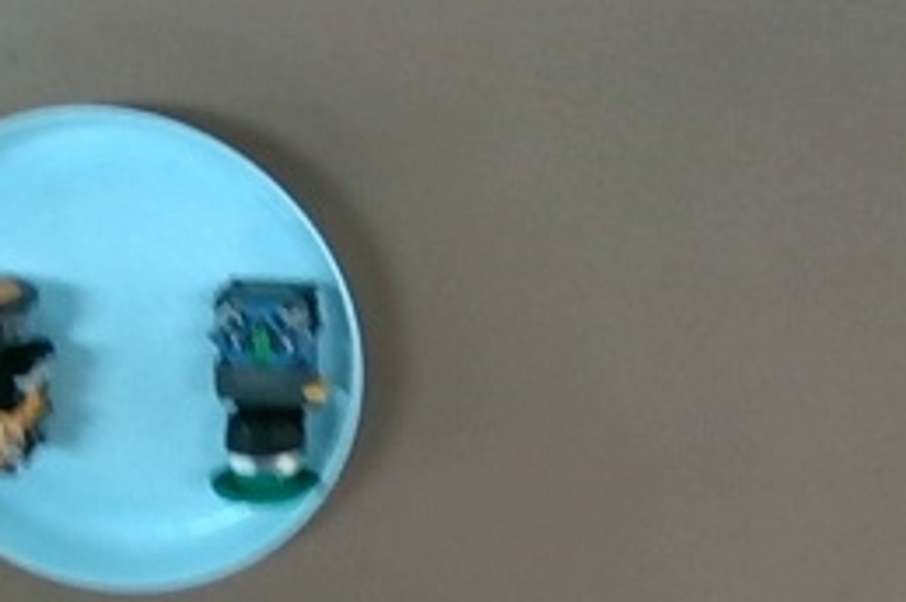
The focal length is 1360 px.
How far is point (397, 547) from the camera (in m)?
0.53
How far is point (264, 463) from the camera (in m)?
0.49
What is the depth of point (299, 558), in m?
0.53
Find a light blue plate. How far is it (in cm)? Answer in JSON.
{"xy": [127, 215], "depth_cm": 49.8}
